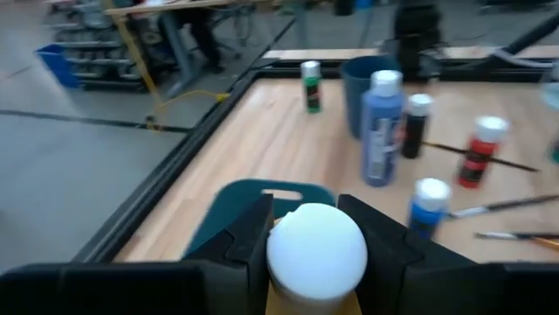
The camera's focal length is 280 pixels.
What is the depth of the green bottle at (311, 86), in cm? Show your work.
True span ≈ 10.0 cm
Endpoints: (309, 61), (315, 112)
Apparent span = √((315 - 309)² + (112 - 61)²) = 51 px
Depth = focal length · true span / apparent span = 280 · 10.0 / 51 = 54.9 cm
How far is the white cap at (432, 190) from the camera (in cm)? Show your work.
True span ≈ 3.1 cm
Endpoints: (429, 210), (435, 179)
Apparent span = √((435 - 429)² + (210 - 179)²) = 32 px
Depth = focal length · true span / apparent span = 280 · 3.1 / 32 = 27.1 cm
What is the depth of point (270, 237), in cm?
7.8
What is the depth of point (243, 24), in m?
3.530
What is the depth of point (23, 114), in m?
2.835
